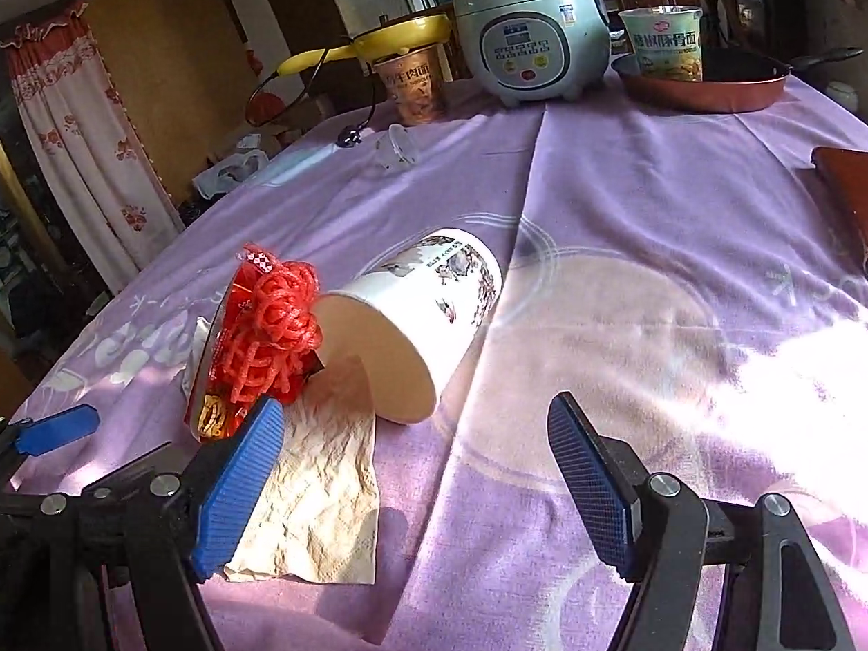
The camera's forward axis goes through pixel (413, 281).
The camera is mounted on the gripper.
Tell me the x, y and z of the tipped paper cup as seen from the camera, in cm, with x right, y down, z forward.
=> [0.0, 1.1, 16.4]
